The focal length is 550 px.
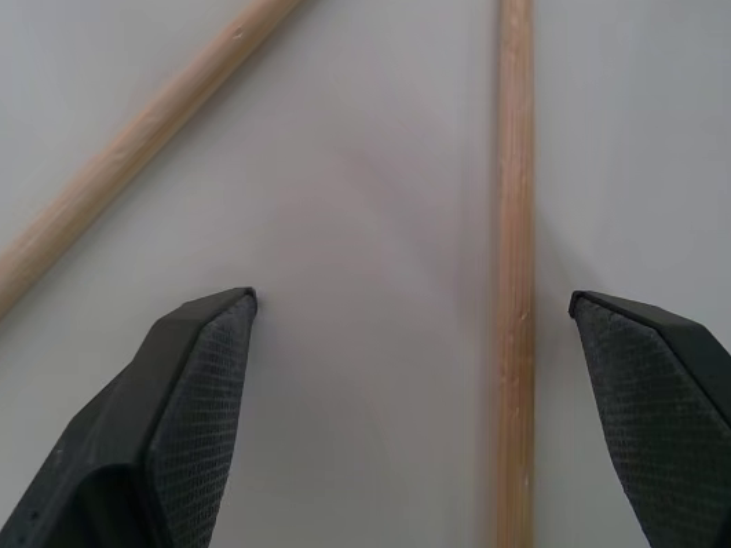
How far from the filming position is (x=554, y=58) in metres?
0.11

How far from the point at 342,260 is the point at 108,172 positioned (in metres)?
0.04

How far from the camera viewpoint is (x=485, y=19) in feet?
0.37

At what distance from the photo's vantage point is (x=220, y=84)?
10.2 cm

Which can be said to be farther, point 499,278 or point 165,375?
point 499,278

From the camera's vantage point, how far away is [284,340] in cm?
10.3

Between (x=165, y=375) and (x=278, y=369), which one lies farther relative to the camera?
(x=278, y=369)

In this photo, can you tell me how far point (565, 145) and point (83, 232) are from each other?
0.09 m

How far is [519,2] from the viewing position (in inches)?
4.36

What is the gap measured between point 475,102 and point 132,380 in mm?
83

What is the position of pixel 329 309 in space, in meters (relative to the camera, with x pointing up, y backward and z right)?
(-0.007, -0.105, -0.007)

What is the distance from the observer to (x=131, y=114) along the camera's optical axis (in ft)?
0.32

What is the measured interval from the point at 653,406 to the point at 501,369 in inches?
1.23

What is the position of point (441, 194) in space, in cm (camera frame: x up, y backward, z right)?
(1.6, -10.8, 1.5)

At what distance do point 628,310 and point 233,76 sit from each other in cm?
8.2

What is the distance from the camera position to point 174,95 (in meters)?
0.10

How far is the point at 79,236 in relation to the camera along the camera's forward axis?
9.7 centimetres

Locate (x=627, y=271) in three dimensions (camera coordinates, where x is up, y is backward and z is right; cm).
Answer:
(0.0, -10.7, 5.2)

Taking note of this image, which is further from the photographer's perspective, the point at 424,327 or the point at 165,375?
the point at 424,327

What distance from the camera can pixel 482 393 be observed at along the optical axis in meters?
0.10
